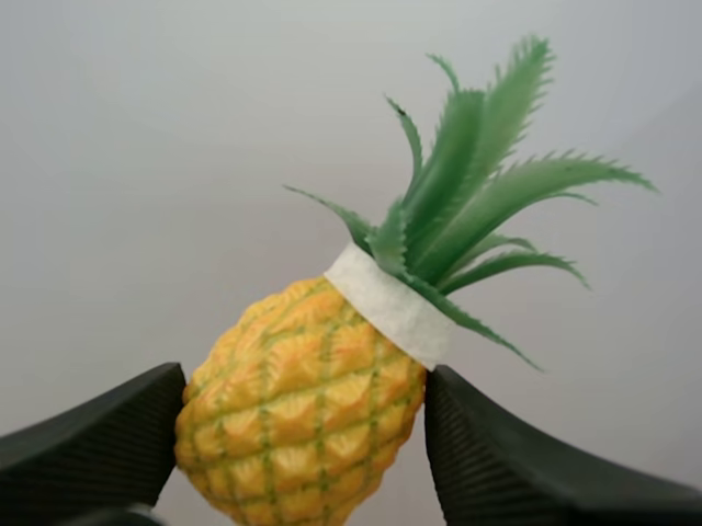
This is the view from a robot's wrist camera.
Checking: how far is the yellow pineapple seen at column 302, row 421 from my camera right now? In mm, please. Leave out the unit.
89
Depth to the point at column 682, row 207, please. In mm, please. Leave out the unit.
241
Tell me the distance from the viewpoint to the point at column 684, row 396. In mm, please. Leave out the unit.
293
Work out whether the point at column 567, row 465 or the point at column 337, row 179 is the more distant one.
point at column 337, row 179
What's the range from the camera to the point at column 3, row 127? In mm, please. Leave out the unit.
231
